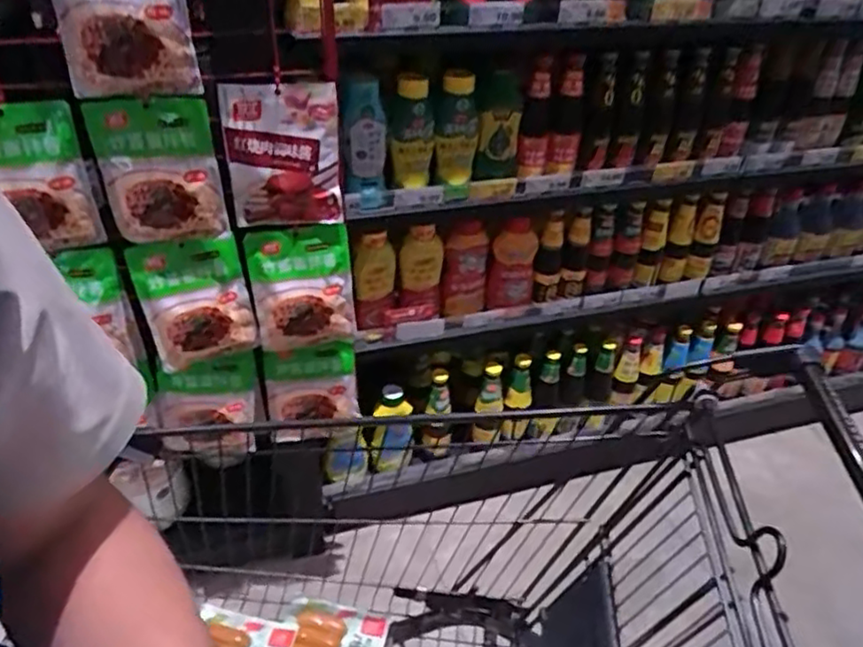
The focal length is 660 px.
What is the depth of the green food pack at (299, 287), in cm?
106.5
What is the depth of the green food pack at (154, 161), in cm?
90.3
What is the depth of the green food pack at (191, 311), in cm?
102.5
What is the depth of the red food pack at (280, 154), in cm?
94.4
